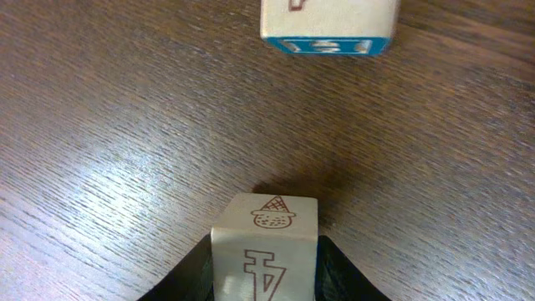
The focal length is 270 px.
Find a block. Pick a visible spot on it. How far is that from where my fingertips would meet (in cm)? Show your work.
Where the fingertips would meet: at (264, 249), depth ~ 9.5 cm
Block: at (264, 231), depth ~ 7.5 cm
Forward = object depth - fingertip depth = 7.5 - 9.5 = -2.0 cm
Right of the fingertips ~ 0.0 cm
Down from the fingertips ~ -1.2 cm
Straight-line distance = sqrt(forward**2 + right**2 + down**2) = sqrt((-2.0)**2 + 0.0**2 + (-1.2)**2) = 2.3 cm
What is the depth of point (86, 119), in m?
0.127
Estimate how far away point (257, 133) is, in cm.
10.3
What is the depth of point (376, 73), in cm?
8.7
